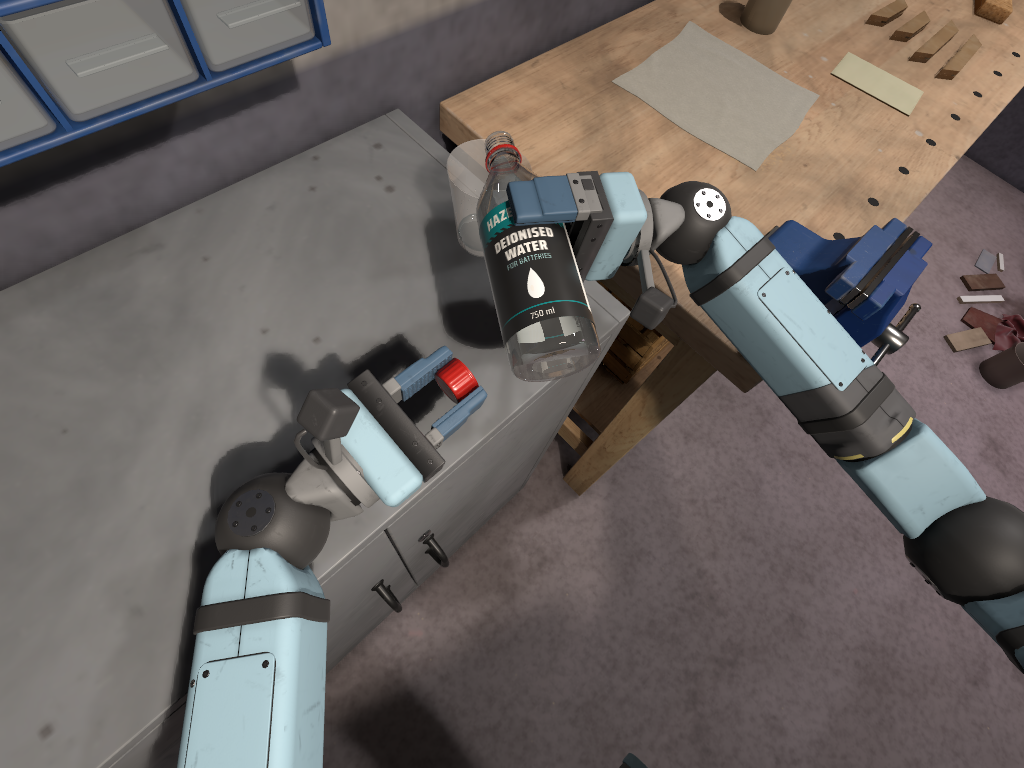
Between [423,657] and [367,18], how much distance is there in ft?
4.115

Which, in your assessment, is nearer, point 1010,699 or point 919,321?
point 1010,699

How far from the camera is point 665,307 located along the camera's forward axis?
0.401 m

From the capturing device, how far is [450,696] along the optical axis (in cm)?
117.2

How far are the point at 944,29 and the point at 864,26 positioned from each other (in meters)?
0.170

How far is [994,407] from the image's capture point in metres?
1.764

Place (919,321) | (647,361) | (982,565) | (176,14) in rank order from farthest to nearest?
(919,321)
(647,361)
(982,565)
(176,14)

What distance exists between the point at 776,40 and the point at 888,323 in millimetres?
717

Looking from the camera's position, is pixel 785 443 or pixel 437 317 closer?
pixel 437 317

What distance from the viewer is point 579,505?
4.633 feet

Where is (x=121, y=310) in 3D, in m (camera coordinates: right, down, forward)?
(-0.409, -0.077, 0.520)

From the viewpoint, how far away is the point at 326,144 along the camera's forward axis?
0.661 m

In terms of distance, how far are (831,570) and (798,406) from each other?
1.254 m

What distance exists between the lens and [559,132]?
76.4cm

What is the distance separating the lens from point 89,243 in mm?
544

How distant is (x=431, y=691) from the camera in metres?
1.171

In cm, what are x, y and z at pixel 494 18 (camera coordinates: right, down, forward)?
(-2.6, -53.4, 72.4)

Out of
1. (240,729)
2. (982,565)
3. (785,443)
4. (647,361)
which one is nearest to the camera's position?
(240,729)

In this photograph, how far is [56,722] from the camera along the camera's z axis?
0.370m

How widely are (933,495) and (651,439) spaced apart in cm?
109.8

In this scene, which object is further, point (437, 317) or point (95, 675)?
point (437, 317)

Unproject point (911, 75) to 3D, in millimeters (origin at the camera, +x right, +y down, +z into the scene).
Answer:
(786, -607, 976)

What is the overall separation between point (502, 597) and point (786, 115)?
1.209 metres
